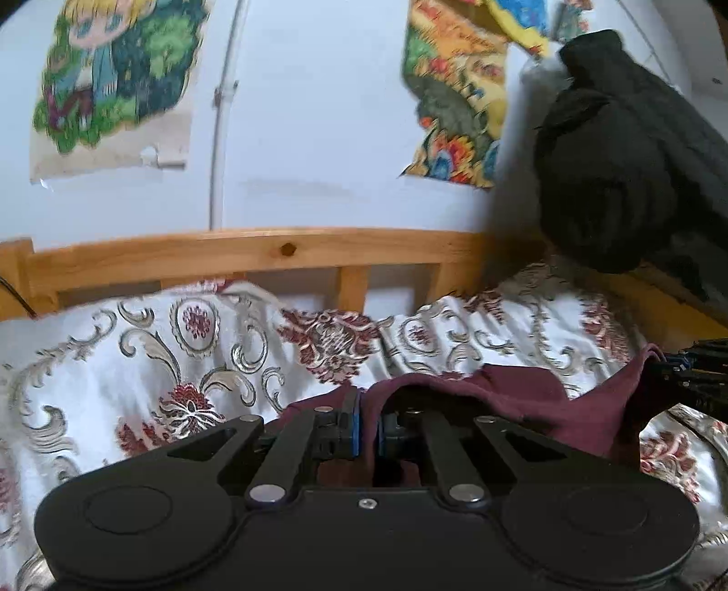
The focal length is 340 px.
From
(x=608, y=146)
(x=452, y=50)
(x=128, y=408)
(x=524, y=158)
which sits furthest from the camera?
(x=524, y=158)

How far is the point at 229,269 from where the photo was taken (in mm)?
421

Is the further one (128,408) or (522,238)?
(522,238)

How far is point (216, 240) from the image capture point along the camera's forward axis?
0.399 m

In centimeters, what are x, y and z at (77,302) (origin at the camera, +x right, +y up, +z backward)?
(-37.7, 1.4, -32.0)

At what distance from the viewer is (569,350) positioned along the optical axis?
19.44 inches

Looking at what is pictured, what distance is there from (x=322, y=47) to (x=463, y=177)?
1.205 ft

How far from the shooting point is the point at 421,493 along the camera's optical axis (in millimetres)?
60

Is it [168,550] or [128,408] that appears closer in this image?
[168,550]

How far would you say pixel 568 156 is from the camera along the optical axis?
392 millimetres

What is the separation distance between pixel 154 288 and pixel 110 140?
22.6 centimetres

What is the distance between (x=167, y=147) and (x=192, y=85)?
0.315 feet

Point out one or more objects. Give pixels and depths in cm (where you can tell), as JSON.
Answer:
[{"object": "patterned bedspread", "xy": [137, 364], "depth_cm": 26.3}, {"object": "dark maroon garment", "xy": [523, 396]}, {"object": "black padded jacket", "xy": [614, 182], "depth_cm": 35.7}, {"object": "wooden bed rail", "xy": [282, 250], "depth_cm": 44.7}]

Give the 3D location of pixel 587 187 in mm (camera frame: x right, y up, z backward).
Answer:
(314, 179, -382)

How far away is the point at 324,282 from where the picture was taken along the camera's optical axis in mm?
521

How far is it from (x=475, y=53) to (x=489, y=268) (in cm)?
45.2

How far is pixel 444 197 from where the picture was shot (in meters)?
0.617

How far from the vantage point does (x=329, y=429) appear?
0.099 meters
